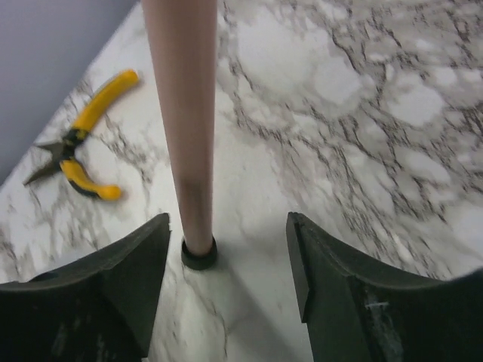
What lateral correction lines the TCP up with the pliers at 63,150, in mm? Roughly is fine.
left 157 millimeters

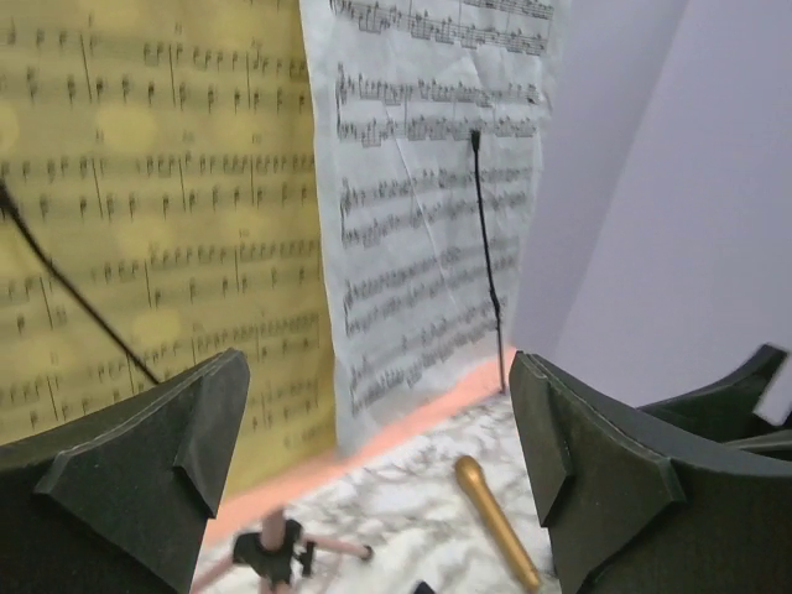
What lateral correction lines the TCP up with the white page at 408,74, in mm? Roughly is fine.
right 12 millimeters

